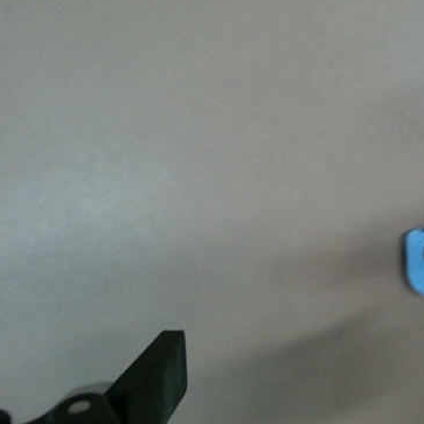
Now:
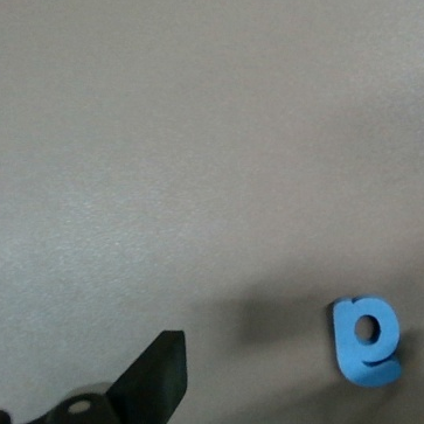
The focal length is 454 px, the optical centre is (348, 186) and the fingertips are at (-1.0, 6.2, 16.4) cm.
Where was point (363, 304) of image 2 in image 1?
out of view
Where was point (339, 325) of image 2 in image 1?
[411, 248]
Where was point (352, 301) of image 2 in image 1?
[421, 231]
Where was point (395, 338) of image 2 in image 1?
out of view
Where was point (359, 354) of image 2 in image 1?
out of view
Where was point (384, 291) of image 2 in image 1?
out of view
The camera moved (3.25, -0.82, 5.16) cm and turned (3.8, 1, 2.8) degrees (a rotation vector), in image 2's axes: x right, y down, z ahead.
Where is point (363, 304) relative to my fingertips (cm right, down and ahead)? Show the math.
Same point in image 1: out of view, so can't triangulate
Depth by eye: about 16.7 cm
Right of the camera = (x - centre x) * depth / focal length = (363 - 348) * 16.7 / 454 = 0.6 cm
Down from the camera = (y - centre y) * depth / focal length = (304 - 186) * 16.7 / 454 = 4.3 cm
From the fingertips = (right, down, depth) - fingertips = (0.6, 4.3, 16.7) - (-1.0, 6.2, 16.4) = (1.6, -1.9, 0.3) cm
Is that point where the fingertips would close? no
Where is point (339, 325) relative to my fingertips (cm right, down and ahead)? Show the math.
Same point in image 1: (411, 248)
Lens distortion: small
Without the rotation = (411, 248) rotated by (-3.8, -1, -2.8) degrees = (407, 276)
Parallax in x = 407 - 339 = 68 px
Pixels from centre = 407 - 348 = 59 px
Depth = (focal length * move right - pixels from centre * move ahead) / parallax = (454 * 3.25 - 59 * 5.16) / 68 = (1475.5 - 304.44) / 68 = 1171.06 / 68 = 17.2 cm
Right of the camera = (x - centre x) * depth / focal length = (339 - 348) * 17.2 / 454 = -0.3 cm
Down from the camera = (y - centre y) * depth / focal length = (325 - 186) * 17.2 / 454 = 5.3 cm
From the fingertips = (right, down, depth) - fingertips = (-0.3, 5.3, 17.2) - (-1.0, 6.2, 16.4) = (0.7, -0.9, 0.8) cm
Is that point where the fingertips would close? maybe
